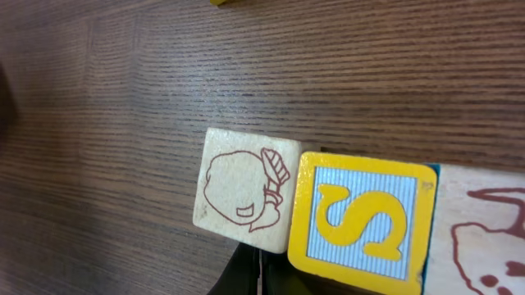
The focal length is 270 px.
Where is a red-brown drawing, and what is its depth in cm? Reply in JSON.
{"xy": [245, 190], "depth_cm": 7.3}
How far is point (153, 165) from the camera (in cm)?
12.6
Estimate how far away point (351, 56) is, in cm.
9.3
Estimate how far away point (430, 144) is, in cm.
8.3
